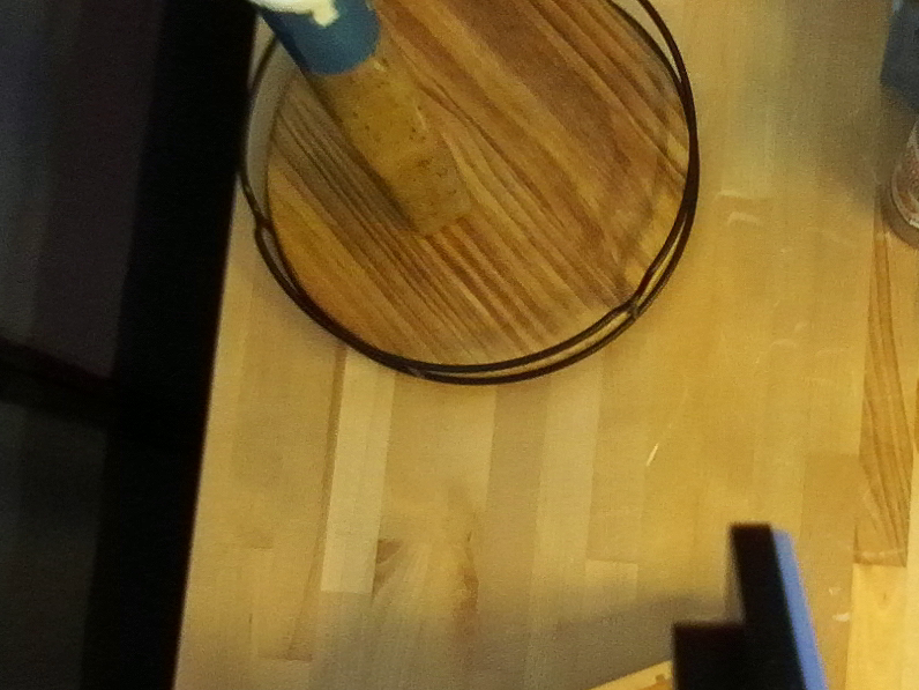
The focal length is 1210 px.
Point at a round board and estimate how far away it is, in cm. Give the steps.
Position in the image: (529, 59)
Opposite edges: (334, 320), (625, 14)
Size in pixels = sqrt((625 - 334)^2 + (320 - 14)^2) = 422 px
Real size: about 22.7 cm
Distance = focal length * real size / size in pixels = 1210 * 22.7 / 422 = 65.1 cm
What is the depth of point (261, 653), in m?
0.649
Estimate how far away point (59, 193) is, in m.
0.798
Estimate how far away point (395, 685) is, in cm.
64.4
